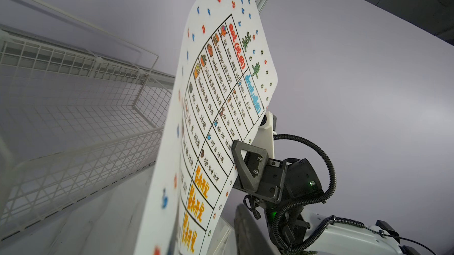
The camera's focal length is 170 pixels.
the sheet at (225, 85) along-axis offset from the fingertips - 0.128 m
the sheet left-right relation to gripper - right
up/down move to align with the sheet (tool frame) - 0.029 m up
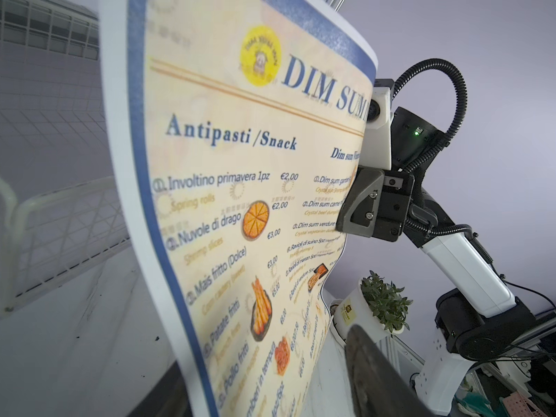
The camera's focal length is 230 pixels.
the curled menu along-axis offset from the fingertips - 0.022 m
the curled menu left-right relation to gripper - left
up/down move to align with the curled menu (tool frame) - 0.086 m up
